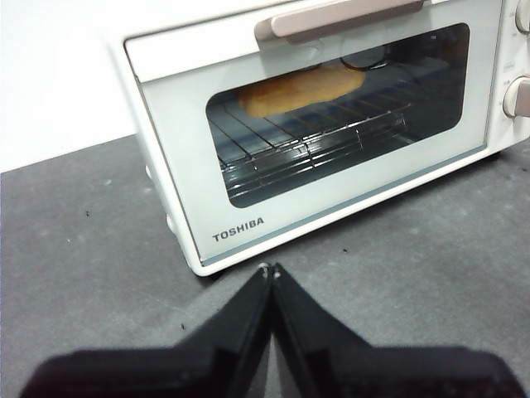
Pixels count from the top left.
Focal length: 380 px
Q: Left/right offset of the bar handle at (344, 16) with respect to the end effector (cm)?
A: Right by 4.0 centimeters
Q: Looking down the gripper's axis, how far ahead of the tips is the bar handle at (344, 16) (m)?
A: 0.132 meters
